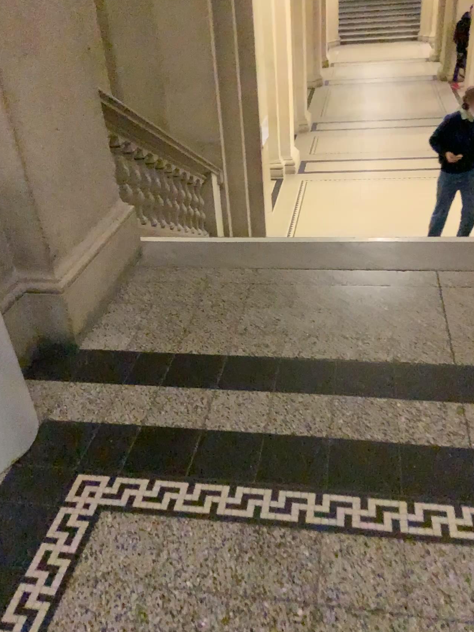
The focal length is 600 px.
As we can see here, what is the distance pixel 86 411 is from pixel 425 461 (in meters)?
1.09

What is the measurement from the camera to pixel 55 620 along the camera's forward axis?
1.38 metres

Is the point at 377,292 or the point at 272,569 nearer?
the point at 272,569

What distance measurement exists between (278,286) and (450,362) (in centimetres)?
85

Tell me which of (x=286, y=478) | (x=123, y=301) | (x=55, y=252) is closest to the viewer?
(x=286, y=478)

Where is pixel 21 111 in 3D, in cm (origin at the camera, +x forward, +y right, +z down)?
(200, -71, -67)

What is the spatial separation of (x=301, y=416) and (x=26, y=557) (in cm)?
88

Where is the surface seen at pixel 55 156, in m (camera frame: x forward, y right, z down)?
(2.21, -0.67, -0.58)

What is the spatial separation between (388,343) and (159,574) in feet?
3.86

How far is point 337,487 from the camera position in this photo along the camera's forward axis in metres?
1.64

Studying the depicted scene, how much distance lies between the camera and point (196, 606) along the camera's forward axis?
1373 millimetres

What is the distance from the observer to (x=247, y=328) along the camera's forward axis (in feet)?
7.72

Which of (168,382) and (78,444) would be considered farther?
(168,382)

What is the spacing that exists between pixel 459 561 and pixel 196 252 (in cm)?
197

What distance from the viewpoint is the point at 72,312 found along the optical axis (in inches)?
93.5

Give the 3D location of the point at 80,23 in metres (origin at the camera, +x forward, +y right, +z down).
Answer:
(2.44, -0.63, -1.17)

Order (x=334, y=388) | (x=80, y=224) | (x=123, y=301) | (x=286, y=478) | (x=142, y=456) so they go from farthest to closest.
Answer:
(x=123, y=301)
(x=80, y=224)
(x=334, y=388)
(x=142, y=456)
(x=286, y=478)

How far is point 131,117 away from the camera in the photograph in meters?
3.82

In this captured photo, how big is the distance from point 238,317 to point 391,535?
45.1 inches

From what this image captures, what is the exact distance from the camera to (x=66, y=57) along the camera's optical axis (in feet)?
7.49

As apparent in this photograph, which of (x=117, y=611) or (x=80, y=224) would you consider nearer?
(x=117, y=611)

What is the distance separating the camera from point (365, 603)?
1.35 meters

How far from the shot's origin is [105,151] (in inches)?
105
